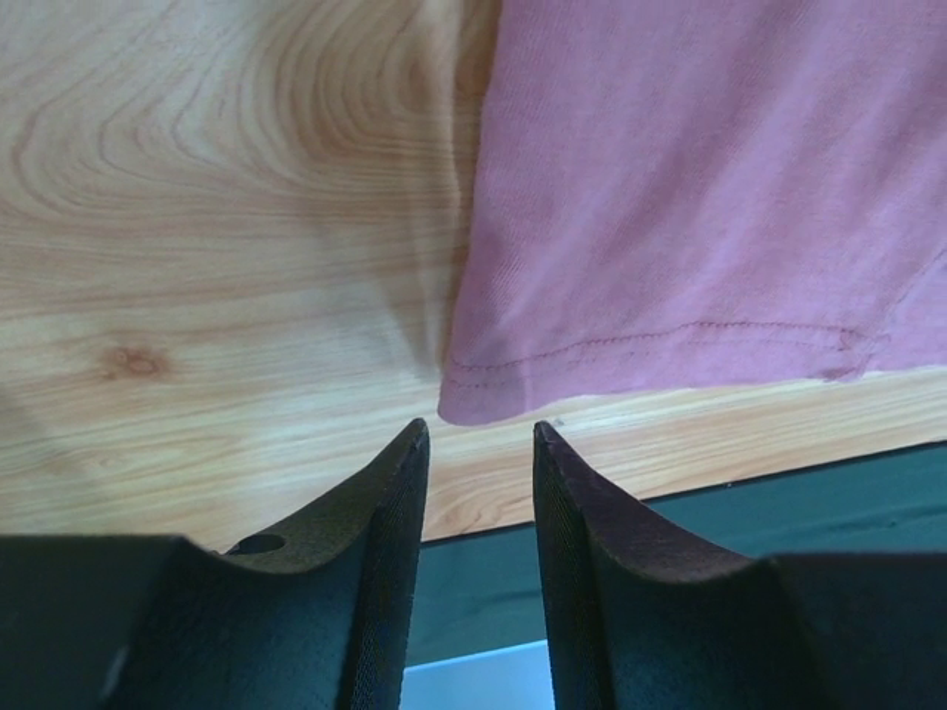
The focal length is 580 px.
Seen from the wrist camera, the pink cloth near 712,191 is offset from the fingertips by 5.2 centimetres to the right.
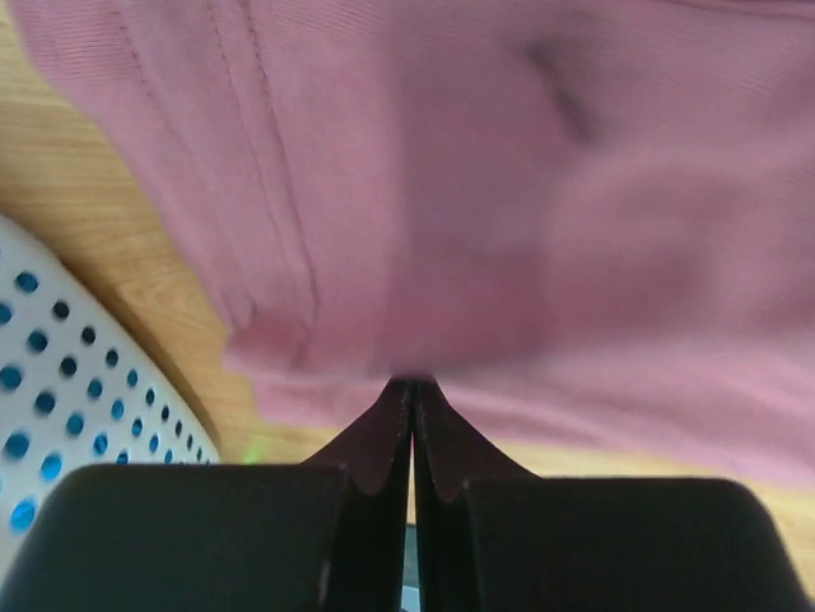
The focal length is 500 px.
Seen from the wrist camera, the pink cloth near 539,203 is offset from the fingertips by 2.8 centimetres to the right.
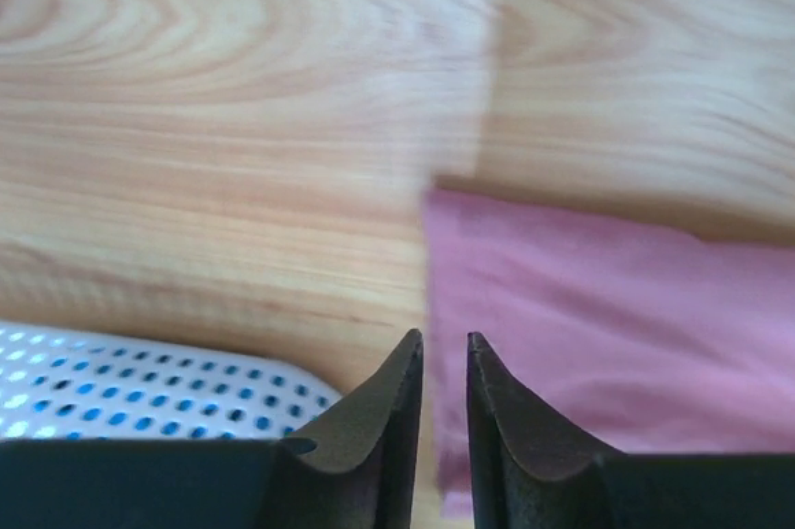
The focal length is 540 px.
Seen from the wrist camera, the pink cloth near 668,341 is offset from the fingertips by 8.8 centimetres to the right.
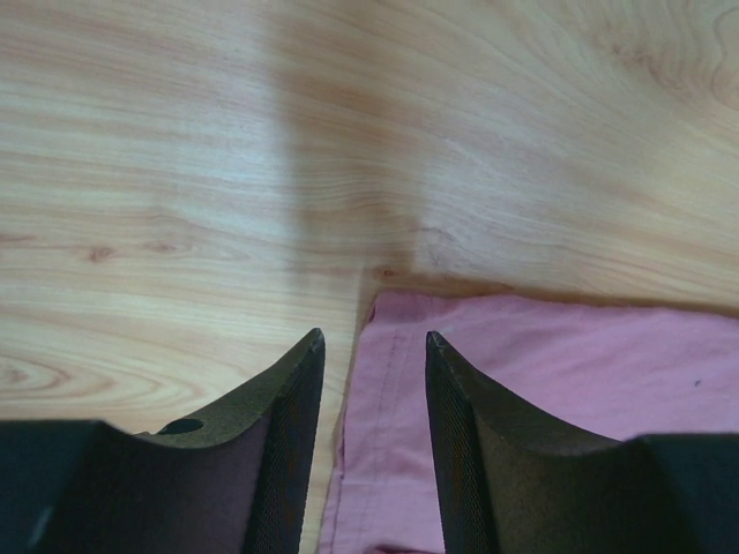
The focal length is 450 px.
Seen from the wrist camera, the pink cloth near 621,372 is offset from the fingertips by 10.8 centimetres to the right.
